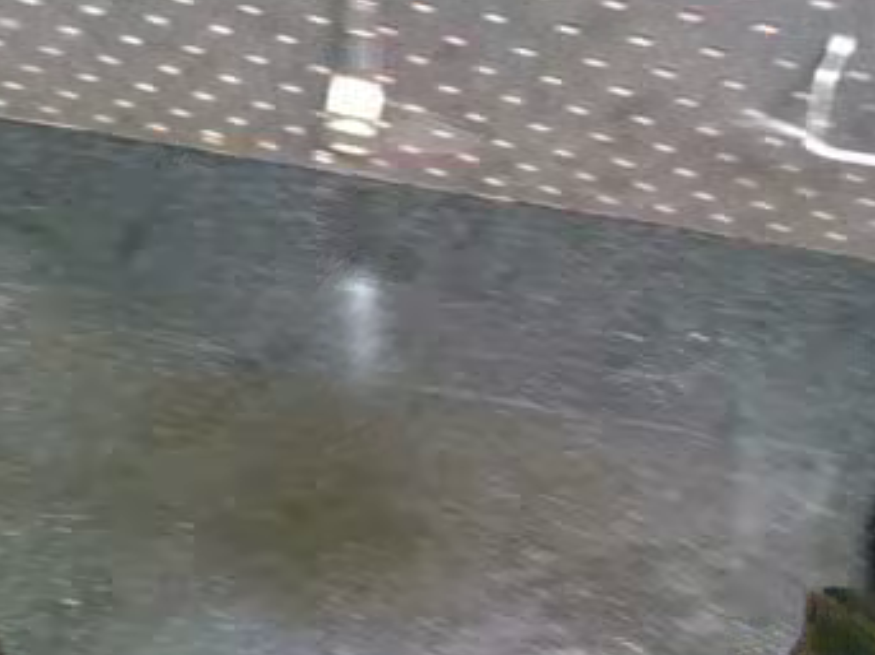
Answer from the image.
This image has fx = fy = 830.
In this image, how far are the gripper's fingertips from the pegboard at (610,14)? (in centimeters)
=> Roughly 25.0 cm.
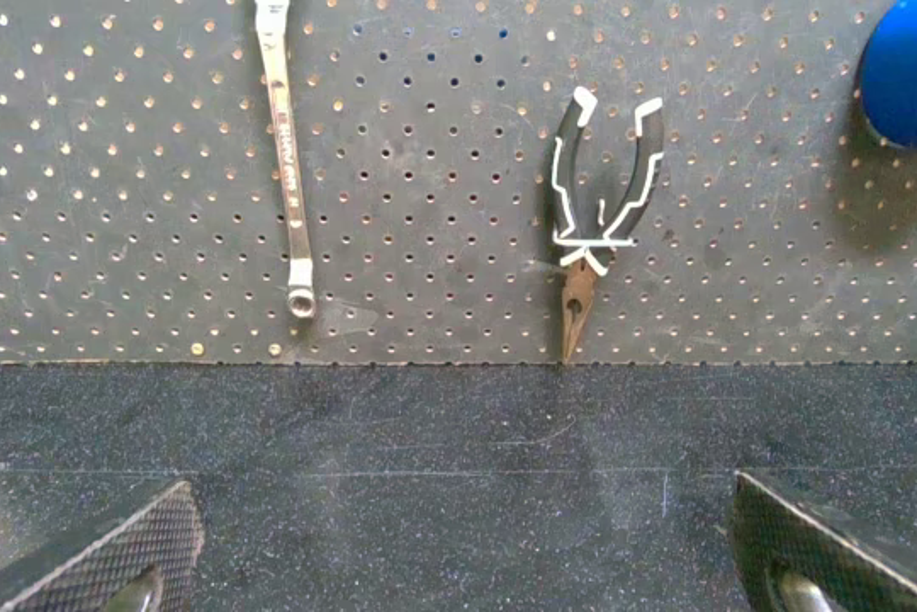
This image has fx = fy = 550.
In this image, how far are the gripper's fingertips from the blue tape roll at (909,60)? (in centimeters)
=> Roughly 34.6 cm.
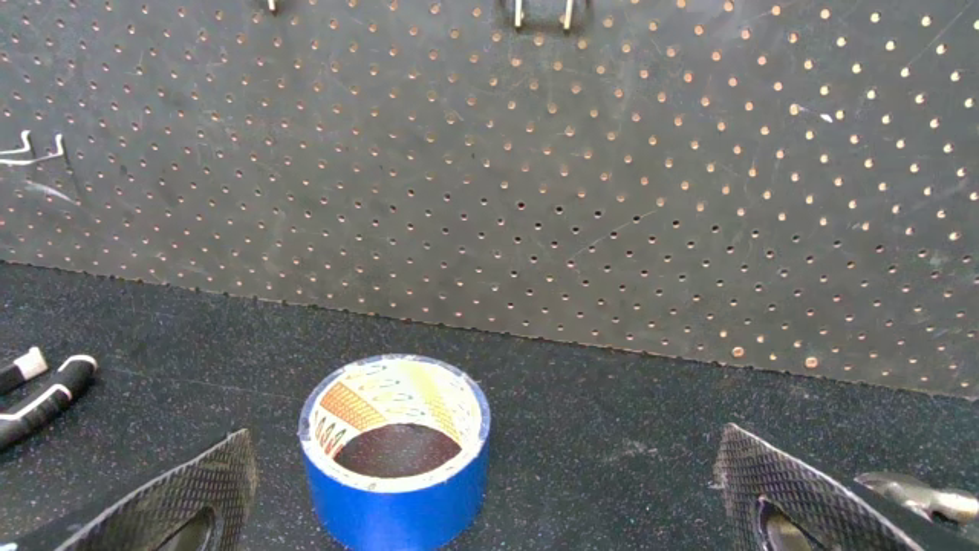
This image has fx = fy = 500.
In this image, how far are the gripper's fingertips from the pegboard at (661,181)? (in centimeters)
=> Roughly 26.4 cm.
